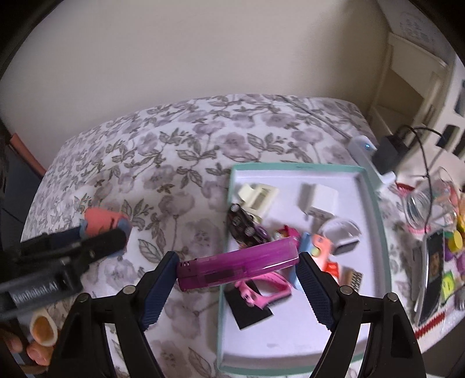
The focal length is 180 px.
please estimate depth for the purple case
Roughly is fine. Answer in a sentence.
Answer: From where the picture was taken, the purple case is about 11 centimeters away.
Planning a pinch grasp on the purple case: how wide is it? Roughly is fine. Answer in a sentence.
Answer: The purple case measures 2 centimeters across.
